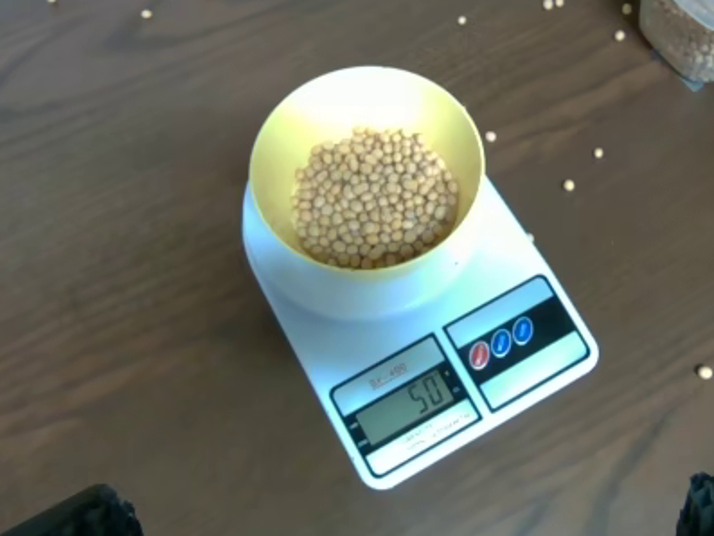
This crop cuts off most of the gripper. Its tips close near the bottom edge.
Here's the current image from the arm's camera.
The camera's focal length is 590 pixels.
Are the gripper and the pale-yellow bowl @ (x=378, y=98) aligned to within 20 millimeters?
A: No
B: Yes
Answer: A
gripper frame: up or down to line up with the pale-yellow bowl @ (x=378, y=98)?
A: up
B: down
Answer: A
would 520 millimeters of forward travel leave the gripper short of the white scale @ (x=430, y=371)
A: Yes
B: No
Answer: B
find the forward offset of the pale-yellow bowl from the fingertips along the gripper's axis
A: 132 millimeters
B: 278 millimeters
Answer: B
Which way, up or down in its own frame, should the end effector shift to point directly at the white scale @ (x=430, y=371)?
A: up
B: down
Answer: B
